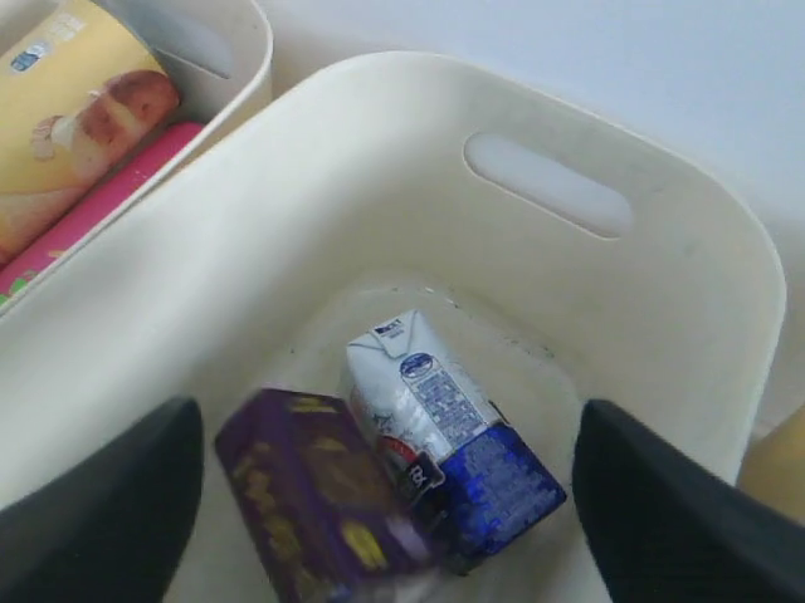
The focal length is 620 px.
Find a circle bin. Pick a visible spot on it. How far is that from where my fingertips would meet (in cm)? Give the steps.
Where the fingertips would meet: pixel (397, 440), depth: about 12.0 cm
Circle bin: pixel (582, 266), depth: about 27.1 cm
Forward = object depth - fingertip depth = 27.1 - 12.0 = 15.1 cm
Right of the fingertips: about 8.0 cm
Down from the fingertips: about -3.6 cm
Straight-line distance = sqrt(forward^2 + right^2 + down^2) = sqrt(15.1^2 + 8.0^2 + (-3.6)^2) = 17.5 cm
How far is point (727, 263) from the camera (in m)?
0.21
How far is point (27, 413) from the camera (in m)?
0.18
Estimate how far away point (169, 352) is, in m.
0.23
